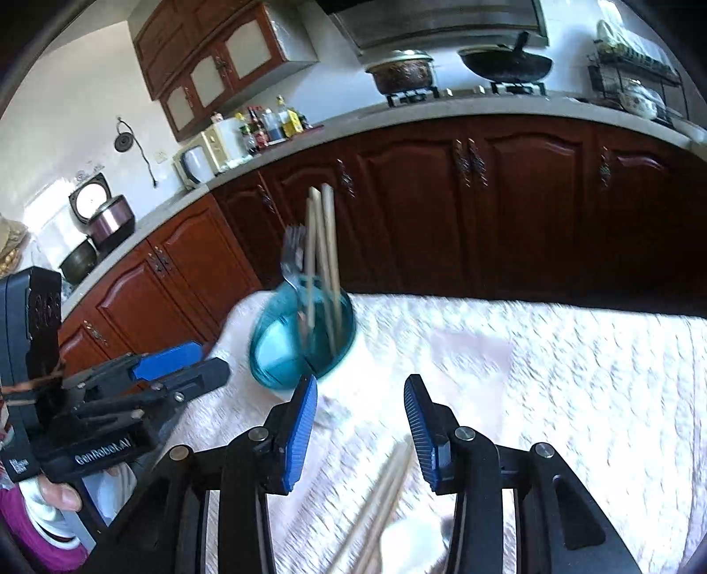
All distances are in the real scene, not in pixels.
The estimated distance from the spot at pixel (306,331) to the spot at pixel (378,393) is 116 mm.
Between the spot at pixel (517,379) and the spot at pixel (125,309), the one that comes first in depth is the spot at pixel (517,379).
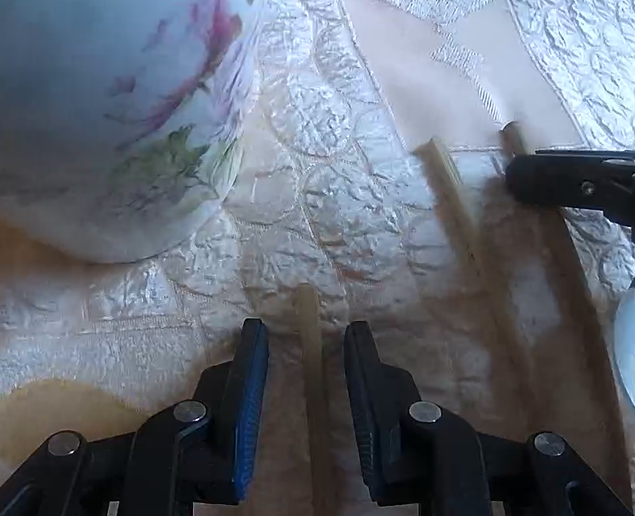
The estimated distance from the spot at pixel (428,425) to the spot at pixel (428,286) is 64 mm.
